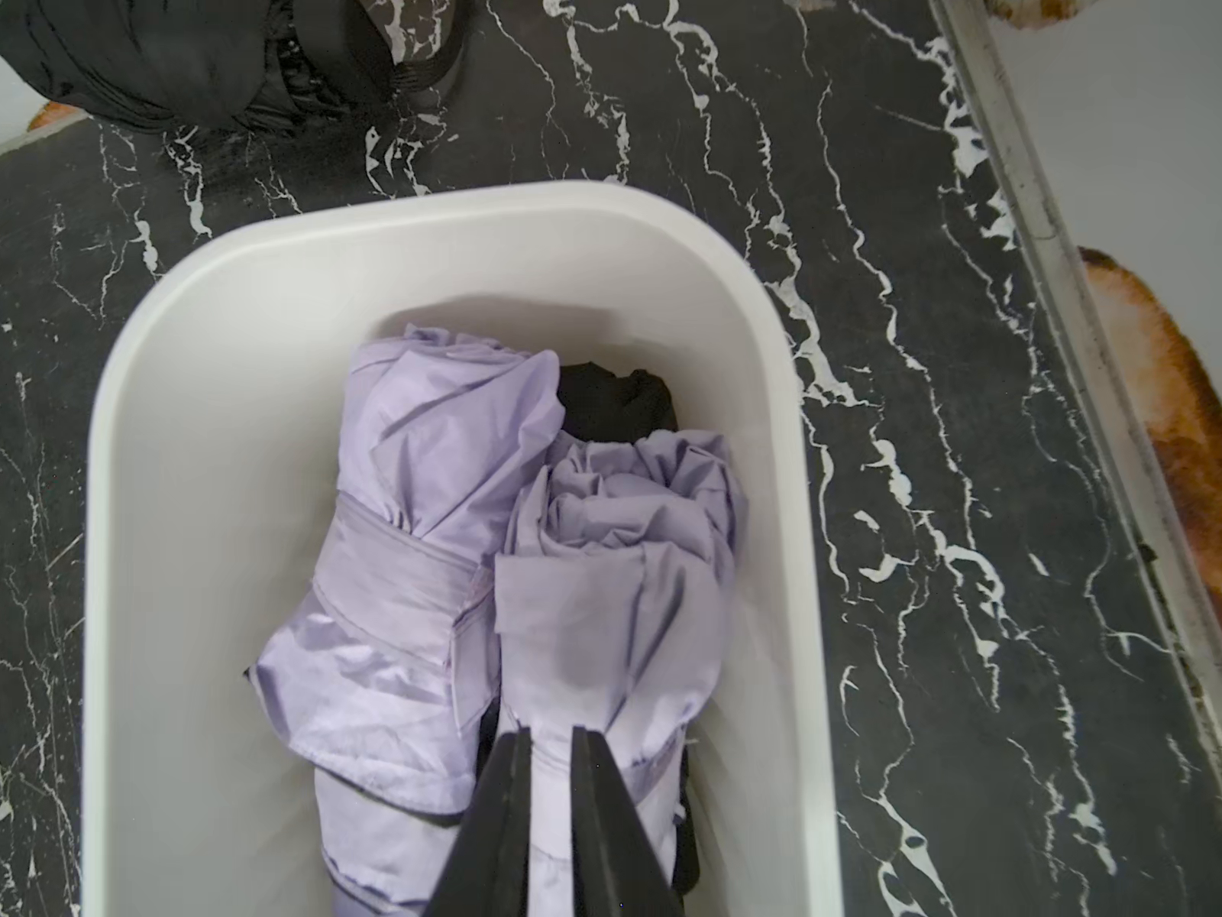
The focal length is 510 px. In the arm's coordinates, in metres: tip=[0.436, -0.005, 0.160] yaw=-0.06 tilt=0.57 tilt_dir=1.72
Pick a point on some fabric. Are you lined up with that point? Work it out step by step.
Fabric: pixel (612, 568)
Where the gripper would land: (568, 714)
Offset right in the picture ~ 0.009 m
Offset up in the picture ~ 0.031 m
Picture right, in the arm's axes = (cos(yaw), sin(yaw)) = (cos(-0.06), sin(-0.06)) = (0.998, -0.060)
Picture up, in the arm's axes = (-sin(yaw), cos(yaw)) = (0.060, 0.998)
Move = offset right * picture right + offset up * picture up = 0.009 * (0.998, -0.060) + 0.031 * (0.060, 0.998) = (0.011, 0.030) m
Goal = tip + move = (0.436, -0.005) + (0.011, 0.030) = (0.447, 0.025) m
Distance to move = sqrt(0.011**2 + 0.030**2) = 0.032 m
Lined up (within 0.02 m)? 0.032 >= 0.02, so no
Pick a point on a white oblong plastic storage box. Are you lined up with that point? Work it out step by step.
White oblong plastic storage box: pixel (582, 269)
Where the gripper would land: (568, 714)
Offset right in the picture ~ 0.002 m
Offset up in the picture ~ 0.101 m
Picture right, in the arm's axes = (cos(yaw), sin(yaw)) = (cos(-0.06), sin(-0.06)) = (0.998, -0.060)
Picture up, in the arm's axes = (-sin(yaw), cos(yaw)) = (0.060, 0.998)
Move = offset right * picture right + offset up * picture up = 0.002 * (0.998, -0.060) + 0.101 * (0.060, 0.998) = (0.008, 0.101) m
Goal = tip + move = (0.436, -0.005) + (0.008, 0.101) = (0.444, 0.096) m
Distance to move = sqrt(0.008**2 + 0.101**2) = 0.101 m
Lined up (within 0.02 m)? 0.101 >= 0.02, so no
